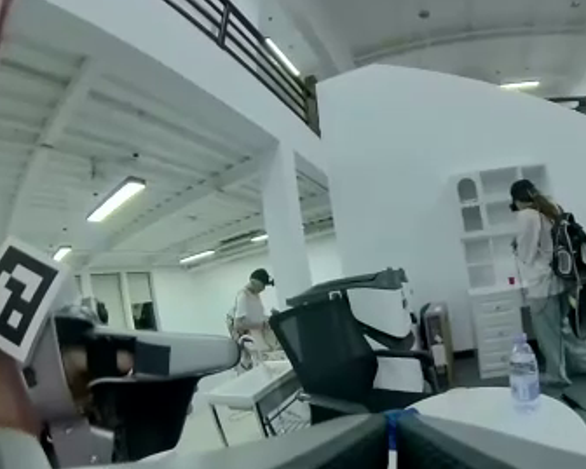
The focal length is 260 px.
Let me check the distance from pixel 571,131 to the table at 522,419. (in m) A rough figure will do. 3.08 metres
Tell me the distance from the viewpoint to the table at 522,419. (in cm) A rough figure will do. 33 centimetres
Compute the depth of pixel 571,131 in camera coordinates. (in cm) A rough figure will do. 169 centimetres
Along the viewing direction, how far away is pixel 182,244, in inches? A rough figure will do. 225 inches
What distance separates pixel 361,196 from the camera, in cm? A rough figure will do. 281 centimetres
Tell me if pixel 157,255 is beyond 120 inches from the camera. yep
